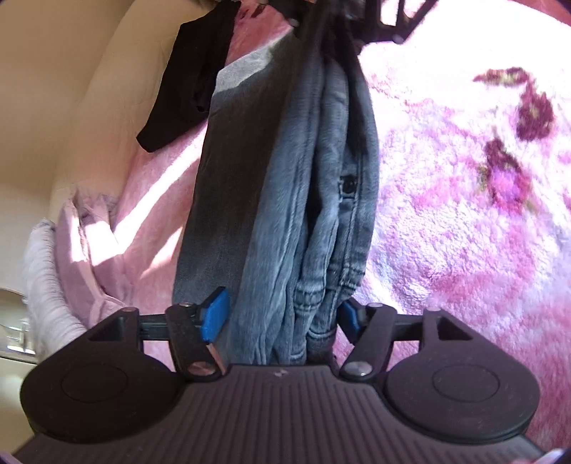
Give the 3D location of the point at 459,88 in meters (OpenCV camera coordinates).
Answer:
(0.120, -0.099, 0.133)

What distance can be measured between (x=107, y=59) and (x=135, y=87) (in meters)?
0.138

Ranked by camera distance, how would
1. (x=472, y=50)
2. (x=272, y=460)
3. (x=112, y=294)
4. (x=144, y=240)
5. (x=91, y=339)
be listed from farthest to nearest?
(x=112, y=294) → (x=144, y=240) → (x=472, y=50) → (x=91, y=339) → (x=272, y=460)

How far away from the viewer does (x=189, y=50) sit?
40.5 centimetres

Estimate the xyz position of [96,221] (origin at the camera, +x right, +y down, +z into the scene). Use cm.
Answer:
(-56.4, -3.6, 65.9)

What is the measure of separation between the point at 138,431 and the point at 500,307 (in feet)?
0.534

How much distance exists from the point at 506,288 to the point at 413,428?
0.115 m

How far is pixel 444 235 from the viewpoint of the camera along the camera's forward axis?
0.447 ft

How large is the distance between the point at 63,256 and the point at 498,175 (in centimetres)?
78.3

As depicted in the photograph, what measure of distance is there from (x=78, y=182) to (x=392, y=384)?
877 millimetres

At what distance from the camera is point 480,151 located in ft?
0.404

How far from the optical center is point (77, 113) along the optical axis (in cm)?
52.9

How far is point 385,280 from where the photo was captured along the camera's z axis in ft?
0.520

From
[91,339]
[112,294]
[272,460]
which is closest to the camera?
[272,460]

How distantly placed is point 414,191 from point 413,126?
0.048 metres

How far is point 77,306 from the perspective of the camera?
42.4 cm

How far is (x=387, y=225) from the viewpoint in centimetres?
16.3

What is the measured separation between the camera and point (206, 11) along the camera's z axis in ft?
1.688

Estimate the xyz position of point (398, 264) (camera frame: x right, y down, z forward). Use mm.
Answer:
(71, 19, 154)

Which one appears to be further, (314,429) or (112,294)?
(112,294)

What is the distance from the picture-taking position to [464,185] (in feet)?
0.426

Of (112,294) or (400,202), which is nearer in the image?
(400,202)

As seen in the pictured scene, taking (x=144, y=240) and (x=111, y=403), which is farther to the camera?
(x=144, y=240)
